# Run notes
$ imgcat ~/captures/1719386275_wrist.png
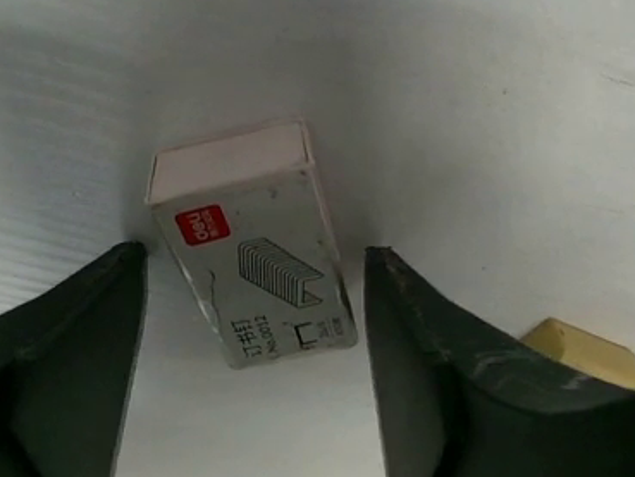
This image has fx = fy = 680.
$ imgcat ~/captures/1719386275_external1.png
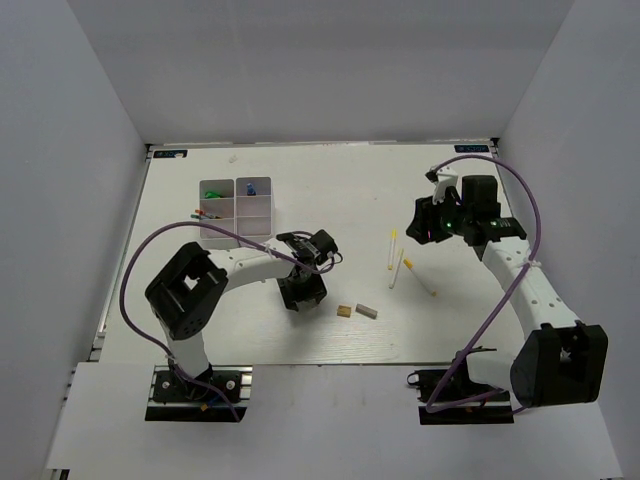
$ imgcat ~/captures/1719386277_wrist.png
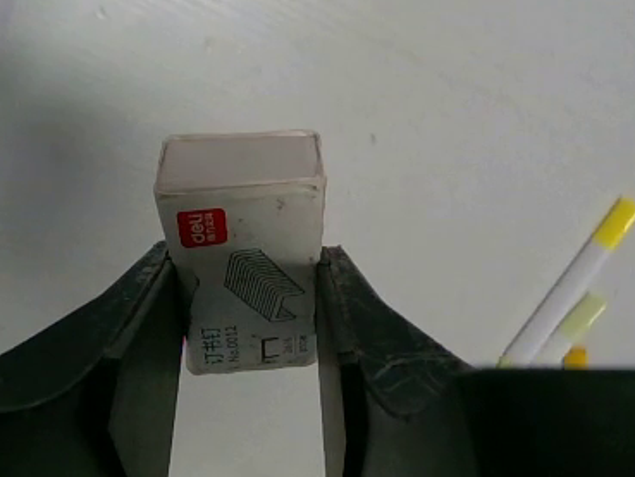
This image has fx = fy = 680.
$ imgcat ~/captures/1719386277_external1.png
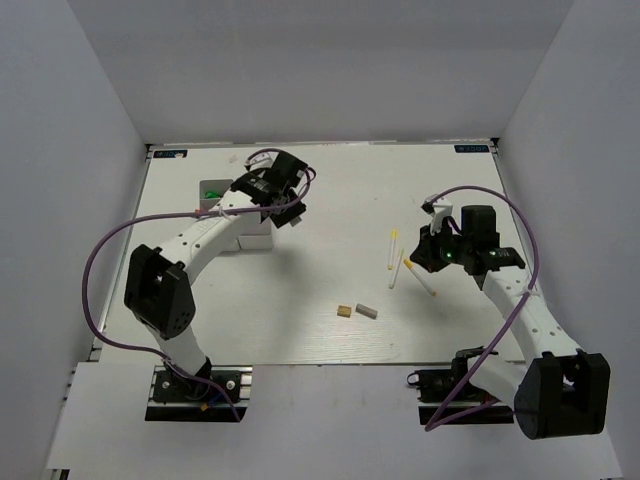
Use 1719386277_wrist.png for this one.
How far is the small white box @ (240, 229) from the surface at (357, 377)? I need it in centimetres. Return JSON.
{"answer_cm": 5.1}

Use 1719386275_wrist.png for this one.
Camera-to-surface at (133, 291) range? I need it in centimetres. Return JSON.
{"answer_cm": 13.9}

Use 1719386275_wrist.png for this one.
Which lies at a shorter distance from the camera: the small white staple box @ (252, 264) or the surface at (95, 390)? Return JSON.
{"answer": "surface at (95, 390)"}

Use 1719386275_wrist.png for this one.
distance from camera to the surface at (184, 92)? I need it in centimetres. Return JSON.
{"answer_cm": 12.0}

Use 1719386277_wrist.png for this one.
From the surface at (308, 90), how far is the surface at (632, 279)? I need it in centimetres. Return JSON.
{"answer_cm": 24.7}

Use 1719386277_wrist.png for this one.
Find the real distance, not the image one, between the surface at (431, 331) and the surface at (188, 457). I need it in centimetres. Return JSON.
{"answer_cm": 14.4}

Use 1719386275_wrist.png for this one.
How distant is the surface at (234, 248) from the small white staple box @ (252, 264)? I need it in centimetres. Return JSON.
{"answer_cm": 0.6}

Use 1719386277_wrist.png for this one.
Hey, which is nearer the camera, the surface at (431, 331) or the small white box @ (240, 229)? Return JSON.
{"answer": "small white box @ (240, 229)"}

